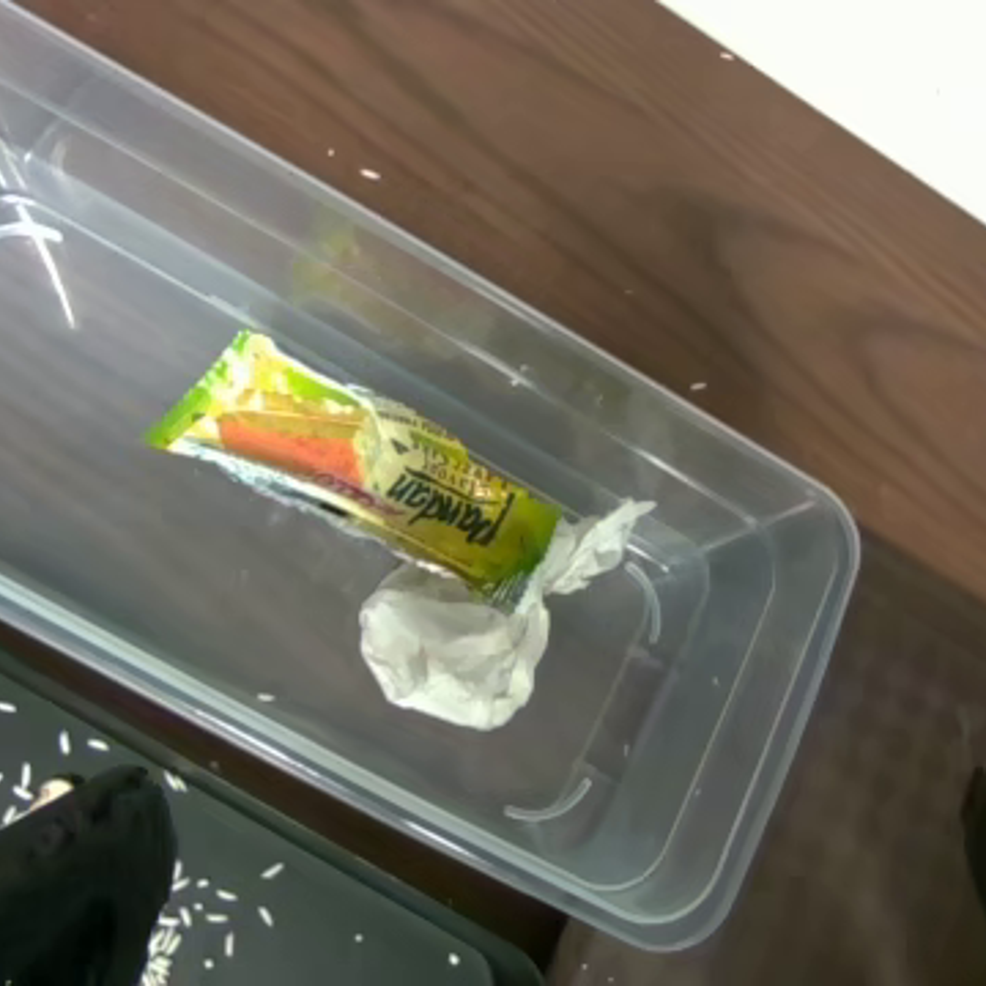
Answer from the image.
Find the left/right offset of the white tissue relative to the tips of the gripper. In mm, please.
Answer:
Left: 33 mm.
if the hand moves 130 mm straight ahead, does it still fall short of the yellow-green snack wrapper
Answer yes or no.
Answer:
Yes.
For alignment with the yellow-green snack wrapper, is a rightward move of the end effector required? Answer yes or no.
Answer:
No.
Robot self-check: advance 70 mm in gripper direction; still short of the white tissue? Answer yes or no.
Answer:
Yes.
